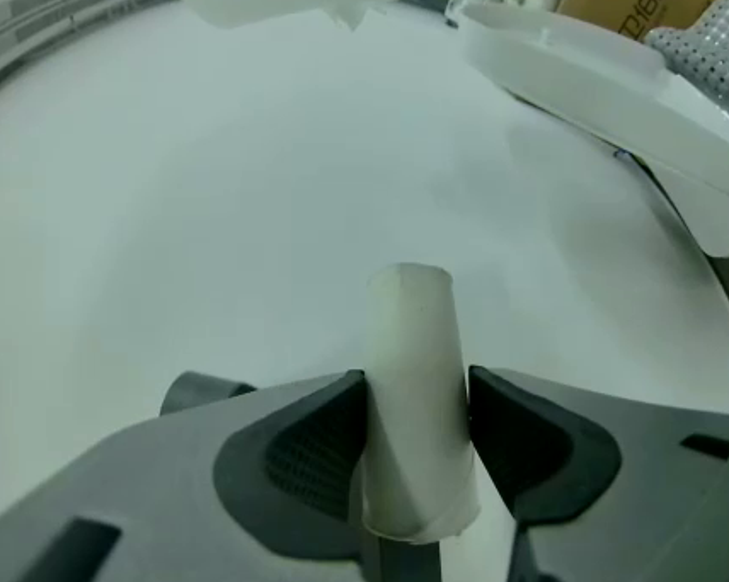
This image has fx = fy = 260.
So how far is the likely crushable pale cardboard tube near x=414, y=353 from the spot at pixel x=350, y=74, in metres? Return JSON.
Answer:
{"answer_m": 0.562}
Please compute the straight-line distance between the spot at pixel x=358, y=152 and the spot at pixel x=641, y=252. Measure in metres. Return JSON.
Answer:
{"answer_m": 0.461}
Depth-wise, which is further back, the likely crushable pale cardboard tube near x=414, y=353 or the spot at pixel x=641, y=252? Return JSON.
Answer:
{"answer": "spot at pixel x=641, y=252"}
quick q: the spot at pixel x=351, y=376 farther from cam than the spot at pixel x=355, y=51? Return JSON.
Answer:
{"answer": false}
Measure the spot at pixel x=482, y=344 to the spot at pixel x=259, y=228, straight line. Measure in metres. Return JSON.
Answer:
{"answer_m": 0.215}
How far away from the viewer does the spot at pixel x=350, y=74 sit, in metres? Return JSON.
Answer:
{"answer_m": 0.413}
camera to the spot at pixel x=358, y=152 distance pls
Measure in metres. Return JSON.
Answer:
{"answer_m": 0.288}
